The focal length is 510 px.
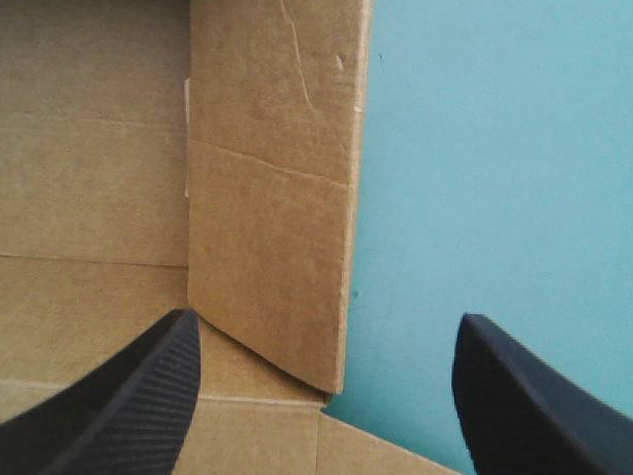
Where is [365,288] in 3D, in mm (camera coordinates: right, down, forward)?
(29, 30, 305)

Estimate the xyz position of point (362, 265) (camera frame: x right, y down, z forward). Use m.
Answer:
(0.028, 0.017, 0.310)

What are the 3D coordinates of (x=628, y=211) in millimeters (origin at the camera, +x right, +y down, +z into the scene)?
(191, -16, 316)

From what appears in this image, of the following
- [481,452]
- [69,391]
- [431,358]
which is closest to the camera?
[69,391]

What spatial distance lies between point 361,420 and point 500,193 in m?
0.16

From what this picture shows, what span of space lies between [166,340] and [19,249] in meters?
0.26

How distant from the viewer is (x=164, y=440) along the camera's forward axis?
10.2 cm

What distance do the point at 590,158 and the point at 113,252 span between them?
0.30 metres

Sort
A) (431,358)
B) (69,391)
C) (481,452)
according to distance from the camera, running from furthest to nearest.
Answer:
(431,358)
(481,452)
(69,391)

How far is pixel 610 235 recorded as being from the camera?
1.023 feet

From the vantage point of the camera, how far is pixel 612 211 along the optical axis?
31.6cm

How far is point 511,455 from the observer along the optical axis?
92mm

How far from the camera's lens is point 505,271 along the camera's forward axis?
1.006ft

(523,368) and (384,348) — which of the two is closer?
(523,368)

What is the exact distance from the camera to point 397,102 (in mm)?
343

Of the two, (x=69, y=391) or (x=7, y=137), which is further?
(x=7, y=137)

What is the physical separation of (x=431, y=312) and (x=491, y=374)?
20.4cm

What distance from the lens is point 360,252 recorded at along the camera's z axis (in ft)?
1.02

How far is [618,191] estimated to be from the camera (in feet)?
1.05

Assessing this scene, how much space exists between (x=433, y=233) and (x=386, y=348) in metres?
0.08

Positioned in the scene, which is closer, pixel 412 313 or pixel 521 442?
pixel 521 442

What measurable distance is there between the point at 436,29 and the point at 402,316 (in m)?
0.21

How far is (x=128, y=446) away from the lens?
0.08 meters
